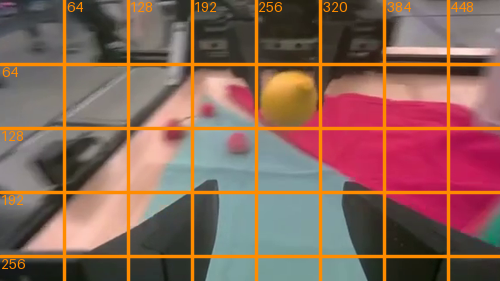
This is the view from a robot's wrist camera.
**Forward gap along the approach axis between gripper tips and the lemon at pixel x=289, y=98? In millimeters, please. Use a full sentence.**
To be level with the lemon at pixel x=289, y=98, the gripper must still advance 113mm.

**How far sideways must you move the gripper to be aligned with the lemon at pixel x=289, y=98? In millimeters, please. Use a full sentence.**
Taken left-right from the claw, the lemon at pixel x=289, y=98 is located 14mm right.

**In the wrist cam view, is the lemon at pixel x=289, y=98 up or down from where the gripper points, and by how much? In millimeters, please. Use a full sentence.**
In the tool frame, the up-or-down offset from the tool line to the lemon at pixel x=289, y=98 is 18mm up.

